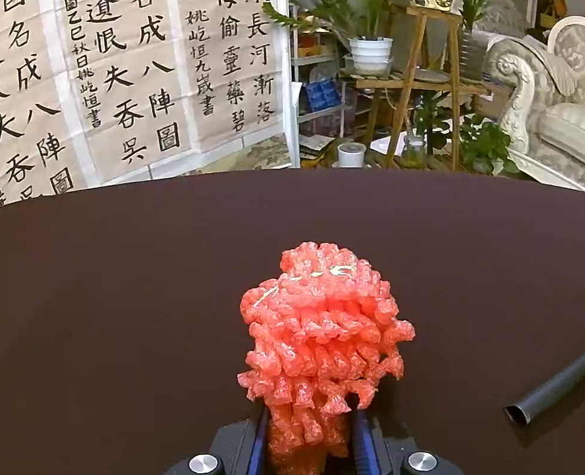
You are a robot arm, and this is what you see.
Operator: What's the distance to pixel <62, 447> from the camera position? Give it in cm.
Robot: About 11.0 centimetres.
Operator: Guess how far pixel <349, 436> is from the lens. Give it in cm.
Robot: About 9.4 centimetres.
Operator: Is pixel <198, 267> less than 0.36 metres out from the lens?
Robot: Yes.
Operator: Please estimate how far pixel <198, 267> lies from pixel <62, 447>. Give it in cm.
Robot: About 11.7 centimetres.
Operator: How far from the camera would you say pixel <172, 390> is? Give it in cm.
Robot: About 13.4 centimetres.
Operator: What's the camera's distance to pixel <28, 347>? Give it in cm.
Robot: About 15.4 centimetres.
